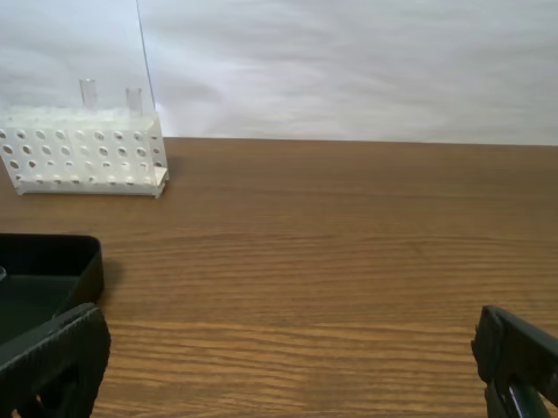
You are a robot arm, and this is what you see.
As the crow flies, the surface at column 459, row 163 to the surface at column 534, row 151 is 149 millimeters.
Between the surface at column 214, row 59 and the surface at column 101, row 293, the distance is 374 millimeters.
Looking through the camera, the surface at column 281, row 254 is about 382 millimeters away.
